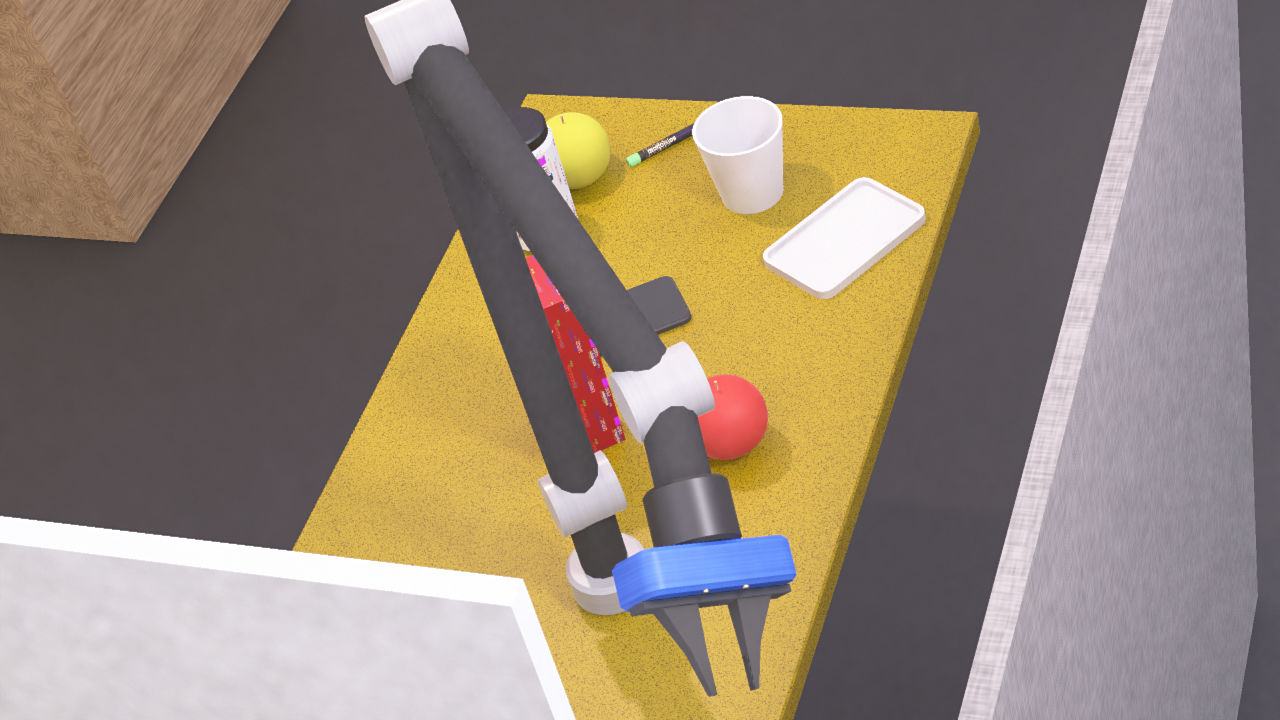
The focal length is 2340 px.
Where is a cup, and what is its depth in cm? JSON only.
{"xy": [743, 152], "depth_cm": 228.2}
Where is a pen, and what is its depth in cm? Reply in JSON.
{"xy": [660, 146], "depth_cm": 244.3}
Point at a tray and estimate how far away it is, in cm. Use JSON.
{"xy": [844, 238], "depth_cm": 229.3}
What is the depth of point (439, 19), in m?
1.66
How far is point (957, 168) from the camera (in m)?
2.34
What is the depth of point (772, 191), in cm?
233.8
